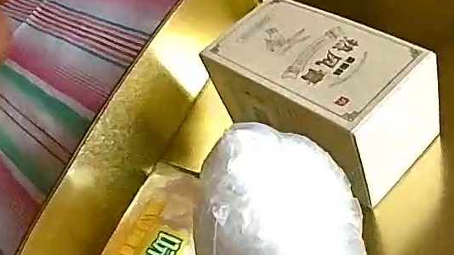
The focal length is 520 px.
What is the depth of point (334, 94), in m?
0.197
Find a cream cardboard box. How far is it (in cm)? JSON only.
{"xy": [292, 65], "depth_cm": 21.4}
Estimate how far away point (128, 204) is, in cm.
26.5
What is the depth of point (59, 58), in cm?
39.4
